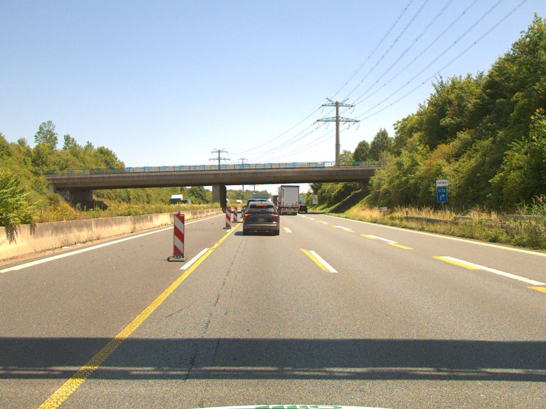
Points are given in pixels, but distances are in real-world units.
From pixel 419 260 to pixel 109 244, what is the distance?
35.7ft

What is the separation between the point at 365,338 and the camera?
20.6 ft

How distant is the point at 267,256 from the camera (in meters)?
16.0

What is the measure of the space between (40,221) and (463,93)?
4917 centimetres

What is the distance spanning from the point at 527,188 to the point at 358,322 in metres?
27.1

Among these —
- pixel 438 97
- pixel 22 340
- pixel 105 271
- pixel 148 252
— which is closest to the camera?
pixel 22 340

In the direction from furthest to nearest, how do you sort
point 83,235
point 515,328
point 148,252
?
point 83,235
point 148,252
point 515,328

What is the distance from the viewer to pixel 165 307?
8039mm

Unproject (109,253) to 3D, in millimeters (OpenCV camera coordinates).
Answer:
(-4892, 1397, 16447)

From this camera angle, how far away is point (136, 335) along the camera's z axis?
21.0 ft

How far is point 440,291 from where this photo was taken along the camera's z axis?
986cm

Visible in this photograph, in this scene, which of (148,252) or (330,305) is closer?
(330,305)

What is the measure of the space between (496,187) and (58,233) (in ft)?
89.1

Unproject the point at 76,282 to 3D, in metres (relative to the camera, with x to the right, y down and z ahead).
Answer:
(-3.75, 1.42, 10.51)

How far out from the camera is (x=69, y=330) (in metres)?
6.47

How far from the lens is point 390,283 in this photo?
10.8m

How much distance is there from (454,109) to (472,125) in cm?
251

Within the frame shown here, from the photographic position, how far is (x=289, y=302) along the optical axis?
8617 millimetres

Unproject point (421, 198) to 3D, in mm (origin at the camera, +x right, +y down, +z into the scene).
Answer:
(13383, -545, 49820)

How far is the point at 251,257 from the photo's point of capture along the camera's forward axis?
15.7 meters

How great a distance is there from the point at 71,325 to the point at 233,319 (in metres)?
2.05

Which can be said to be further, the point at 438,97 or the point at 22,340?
the point at 438,97

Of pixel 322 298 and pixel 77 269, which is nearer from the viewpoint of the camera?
pixel 322 298
